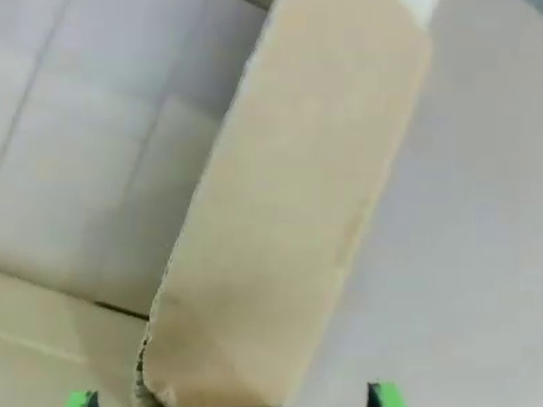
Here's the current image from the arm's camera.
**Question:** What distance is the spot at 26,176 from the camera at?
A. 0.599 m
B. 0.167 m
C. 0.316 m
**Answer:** C

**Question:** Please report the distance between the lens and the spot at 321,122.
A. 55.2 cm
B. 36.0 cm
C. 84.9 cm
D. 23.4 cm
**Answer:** D

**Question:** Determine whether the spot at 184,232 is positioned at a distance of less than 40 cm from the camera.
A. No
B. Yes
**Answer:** B

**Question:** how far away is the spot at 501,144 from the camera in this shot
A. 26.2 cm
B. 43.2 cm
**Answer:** B

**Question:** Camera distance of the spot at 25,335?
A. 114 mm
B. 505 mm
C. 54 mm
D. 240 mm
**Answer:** D

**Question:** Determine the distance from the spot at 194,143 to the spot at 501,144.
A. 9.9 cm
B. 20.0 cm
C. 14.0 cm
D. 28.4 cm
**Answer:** D

